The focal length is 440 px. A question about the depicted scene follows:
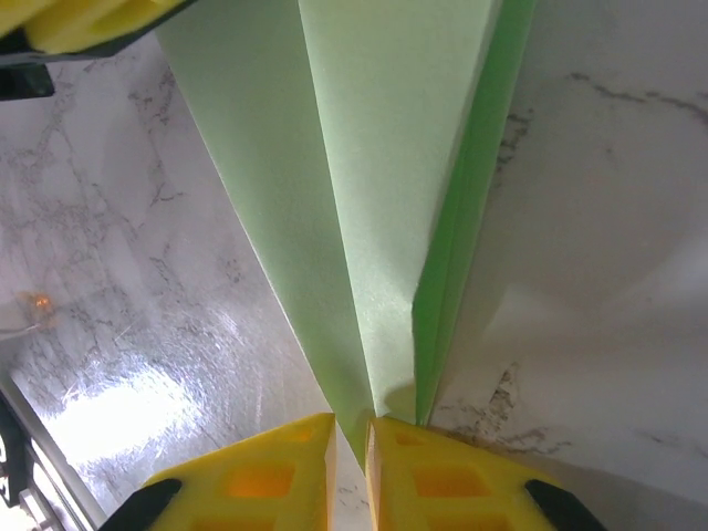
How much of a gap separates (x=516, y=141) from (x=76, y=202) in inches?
6.34

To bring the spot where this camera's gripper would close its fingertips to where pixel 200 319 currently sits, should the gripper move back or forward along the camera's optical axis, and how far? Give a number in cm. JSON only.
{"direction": "forward", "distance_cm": 3.3}

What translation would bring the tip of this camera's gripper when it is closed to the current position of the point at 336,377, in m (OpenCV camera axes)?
(-0.004, -0.012, 0.004)

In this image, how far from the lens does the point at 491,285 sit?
0.236 ft

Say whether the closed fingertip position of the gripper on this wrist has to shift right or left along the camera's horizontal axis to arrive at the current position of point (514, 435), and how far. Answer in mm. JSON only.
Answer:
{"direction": "right", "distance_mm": 27}

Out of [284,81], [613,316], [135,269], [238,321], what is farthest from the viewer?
[135,269]

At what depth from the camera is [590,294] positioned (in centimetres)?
6.3

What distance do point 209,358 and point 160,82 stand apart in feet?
0.257

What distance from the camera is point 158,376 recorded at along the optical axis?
0.149m

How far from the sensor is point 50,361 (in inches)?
8.52

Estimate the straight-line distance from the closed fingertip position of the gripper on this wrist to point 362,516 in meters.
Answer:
0.023

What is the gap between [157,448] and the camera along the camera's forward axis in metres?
0.160

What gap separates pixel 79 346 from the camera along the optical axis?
0.189 meters

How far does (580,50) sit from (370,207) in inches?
1.60

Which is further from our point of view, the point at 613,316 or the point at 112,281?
the point at 112,281

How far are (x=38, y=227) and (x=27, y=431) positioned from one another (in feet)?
0.520

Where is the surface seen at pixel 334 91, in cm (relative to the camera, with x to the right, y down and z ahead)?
(-0.4, -3.3, 8.1)

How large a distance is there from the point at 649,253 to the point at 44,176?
0.679 ft

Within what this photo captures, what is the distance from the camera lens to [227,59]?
0.314 ft

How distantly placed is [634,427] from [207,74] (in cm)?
10.9

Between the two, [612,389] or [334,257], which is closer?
[612,389]

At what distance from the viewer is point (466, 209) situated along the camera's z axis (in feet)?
0.234

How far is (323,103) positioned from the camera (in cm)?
8.3

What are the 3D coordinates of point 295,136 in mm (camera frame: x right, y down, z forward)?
(-12, -27, 90)

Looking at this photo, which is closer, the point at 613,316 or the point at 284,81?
the point at 613,316

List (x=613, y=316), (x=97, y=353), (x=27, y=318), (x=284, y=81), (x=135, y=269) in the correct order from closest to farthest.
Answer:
(x=613, y=316), (x=284, y=81), (x=135, y=269), (x=97, y=353), (x=27, y=318)

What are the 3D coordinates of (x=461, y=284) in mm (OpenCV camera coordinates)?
(19, 3, 75)
